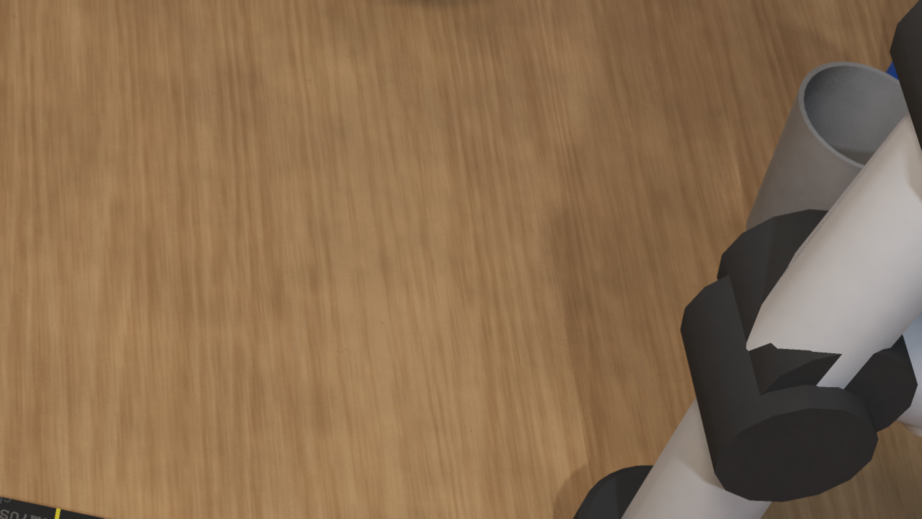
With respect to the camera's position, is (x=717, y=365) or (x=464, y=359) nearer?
(x=717, y=365)

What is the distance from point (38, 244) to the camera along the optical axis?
4.429 ft

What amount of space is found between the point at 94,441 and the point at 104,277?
100 mm

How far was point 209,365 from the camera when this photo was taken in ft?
4.38

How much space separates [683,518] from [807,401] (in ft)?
0.38

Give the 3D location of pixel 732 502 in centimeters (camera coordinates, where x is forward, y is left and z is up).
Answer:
(123.2, -12.3, -11.0)

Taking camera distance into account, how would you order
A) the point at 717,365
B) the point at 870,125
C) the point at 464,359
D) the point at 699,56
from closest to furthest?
the point at 717,365 < the point at 464,359 < the point at 870,125 < the point at 699,56

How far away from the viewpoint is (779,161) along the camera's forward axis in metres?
1.45

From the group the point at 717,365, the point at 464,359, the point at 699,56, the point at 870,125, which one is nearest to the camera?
the point at 717,365

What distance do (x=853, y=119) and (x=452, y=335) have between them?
263 millimetres

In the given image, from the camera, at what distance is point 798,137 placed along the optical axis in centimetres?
142.9

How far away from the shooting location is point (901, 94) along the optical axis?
1.46 m

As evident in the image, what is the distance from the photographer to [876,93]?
1469 millimetres

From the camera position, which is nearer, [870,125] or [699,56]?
[870,125]

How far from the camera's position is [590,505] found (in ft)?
4.29

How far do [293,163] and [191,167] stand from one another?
0.185ft

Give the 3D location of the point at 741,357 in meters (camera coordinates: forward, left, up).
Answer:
(1.183, -0.122, -0.043)

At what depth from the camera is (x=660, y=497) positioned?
1.26 m

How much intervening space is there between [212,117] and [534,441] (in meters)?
0.25

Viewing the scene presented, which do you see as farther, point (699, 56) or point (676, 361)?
point (699, 56)

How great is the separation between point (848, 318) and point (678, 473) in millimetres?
143

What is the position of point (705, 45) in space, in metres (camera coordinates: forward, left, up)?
(1.593, -0.144, 0.126)

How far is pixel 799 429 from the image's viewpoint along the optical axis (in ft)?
3.84
